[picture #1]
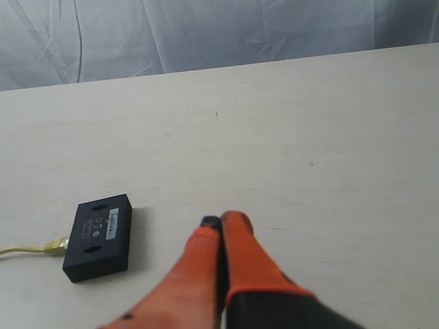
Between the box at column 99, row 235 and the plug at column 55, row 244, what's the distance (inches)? 2.1 in
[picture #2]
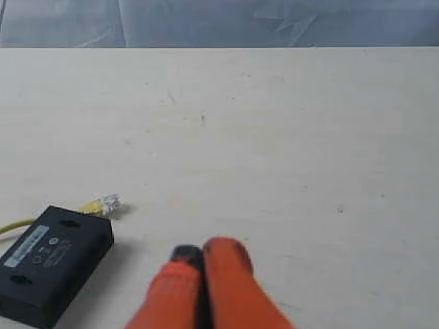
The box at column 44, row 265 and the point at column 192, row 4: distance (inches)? 21.3 in
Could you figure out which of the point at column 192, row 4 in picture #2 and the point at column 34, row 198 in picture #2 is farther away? the point at column 192, row 4 in picture #2
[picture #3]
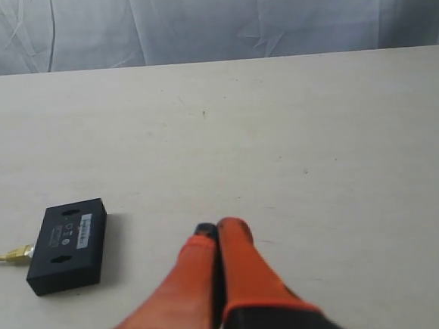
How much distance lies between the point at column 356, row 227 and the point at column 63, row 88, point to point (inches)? 21.0 in
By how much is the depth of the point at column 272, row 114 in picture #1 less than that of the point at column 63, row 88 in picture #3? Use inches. 5.5 in
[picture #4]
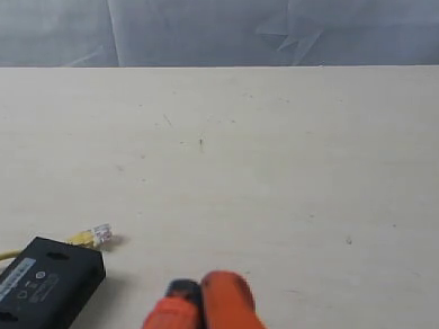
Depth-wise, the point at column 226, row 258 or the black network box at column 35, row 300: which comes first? the black network box at column 35, row 300
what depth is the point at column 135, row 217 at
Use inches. 17.5 in
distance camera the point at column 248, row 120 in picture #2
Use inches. 20.8 in
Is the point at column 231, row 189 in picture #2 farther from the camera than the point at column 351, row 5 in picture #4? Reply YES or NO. NO
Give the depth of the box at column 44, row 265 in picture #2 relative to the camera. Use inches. 13.5 in
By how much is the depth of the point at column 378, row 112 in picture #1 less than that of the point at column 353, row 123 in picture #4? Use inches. 3.6 in
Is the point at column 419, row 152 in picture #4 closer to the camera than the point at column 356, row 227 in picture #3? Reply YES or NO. NO
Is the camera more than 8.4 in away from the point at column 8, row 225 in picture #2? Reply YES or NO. YES
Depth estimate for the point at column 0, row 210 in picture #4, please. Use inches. 18.1 in
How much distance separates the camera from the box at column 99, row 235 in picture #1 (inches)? 13.0 in
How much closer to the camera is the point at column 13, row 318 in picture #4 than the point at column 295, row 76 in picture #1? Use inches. 10.4 in
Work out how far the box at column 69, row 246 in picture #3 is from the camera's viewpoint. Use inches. 12.8 in
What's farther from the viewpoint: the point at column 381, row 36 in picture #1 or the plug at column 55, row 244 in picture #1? the point at column 381, row 36 in picture #1
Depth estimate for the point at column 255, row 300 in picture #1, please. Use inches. 2.7 in
